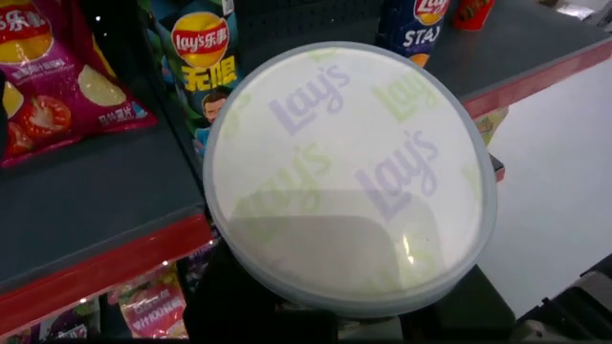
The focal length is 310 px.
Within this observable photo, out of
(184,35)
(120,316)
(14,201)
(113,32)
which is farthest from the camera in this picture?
(120,316)

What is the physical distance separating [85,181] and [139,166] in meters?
0.06

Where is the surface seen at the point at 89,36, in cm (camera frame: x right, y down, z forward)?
(-26.4, -17.5, 38.1)

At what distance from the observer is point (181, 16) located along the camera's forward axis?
8.82 inches

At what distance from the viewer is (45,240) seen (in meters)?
0.29

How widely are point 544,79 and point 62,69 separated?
705 mm

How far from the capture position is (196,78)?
0.26 m

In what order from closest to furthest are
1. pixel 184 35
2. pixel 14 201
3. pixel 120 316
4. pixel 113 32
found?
pixel 184 35, pixel 14 201, pixel 113 32, pixel 120 316

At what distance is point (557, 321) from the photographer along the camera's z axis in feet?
1.40

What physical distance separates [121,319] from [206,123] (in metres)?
0.55

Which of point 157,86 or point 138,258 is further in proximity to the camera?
point 157,86

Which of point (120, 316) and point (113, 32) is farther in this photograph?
point (120, 316)

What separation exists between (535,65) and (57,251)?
2.318 feet

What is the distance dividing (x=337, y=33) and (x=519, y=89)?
0.33 metres

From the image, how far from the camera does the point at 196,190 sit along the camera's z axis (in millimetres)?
332

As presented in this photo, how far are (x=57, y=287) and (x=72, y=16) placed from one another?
298 millimetres

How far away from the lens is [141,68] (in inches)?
18.33

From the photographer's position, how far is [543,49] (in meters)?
0.57

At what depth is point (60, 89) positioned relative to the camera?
1.103 feet

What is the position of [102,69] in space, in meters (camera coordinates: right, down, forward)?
(-0.254, -0.138, 0.391)

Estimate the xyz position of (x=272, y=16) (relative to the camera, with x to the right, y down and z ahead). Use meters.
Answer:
(-0.056, -0.278, 0.532)

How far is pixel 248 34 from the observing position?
20.85 inches

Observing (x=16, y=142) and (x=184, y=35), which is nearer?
(x=184, y=35)
